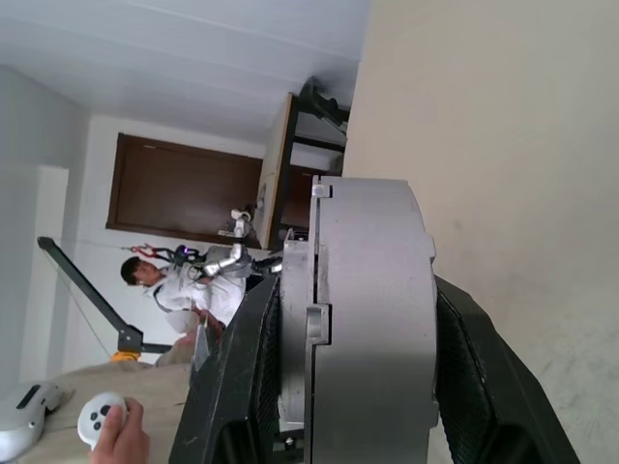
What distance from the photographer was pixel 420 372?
7.3 centimetres

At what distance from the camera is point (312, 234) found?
0.084m

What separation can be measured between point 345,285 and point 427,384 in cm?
2.5

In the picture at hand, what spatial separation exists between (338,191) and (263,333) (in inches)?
1.57

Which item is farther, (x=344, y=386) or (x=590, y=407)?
(x=590, y=407)

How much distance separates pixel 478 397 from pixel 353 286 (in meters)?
0.029

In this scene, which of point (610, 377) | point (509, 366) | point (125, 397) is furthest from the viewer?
point (125, 397)

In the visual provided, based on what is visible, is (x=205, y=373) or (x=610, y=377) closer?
(x=205, y=373)

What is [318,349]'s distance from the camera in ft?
0.236

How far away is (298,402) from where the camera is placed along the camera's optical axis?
8.2cm

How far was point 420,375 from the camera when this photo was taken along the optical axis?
0.073 metres

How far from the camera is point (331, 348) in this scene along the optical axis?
0.236ft

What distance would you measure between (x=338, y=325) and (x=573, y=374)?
185 millimetres

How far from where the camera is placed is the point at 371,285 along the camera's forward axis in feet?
0.248

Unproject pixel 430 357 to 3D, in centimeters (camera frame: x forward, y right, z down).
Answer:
(7.3, 2.5, 2.5)

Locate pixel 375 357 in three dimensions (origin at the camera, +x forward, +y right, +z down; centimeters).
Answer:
(7.2, 1.4, 2.5)

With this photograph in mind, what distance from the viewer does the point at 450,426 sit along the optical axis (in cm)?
7.3
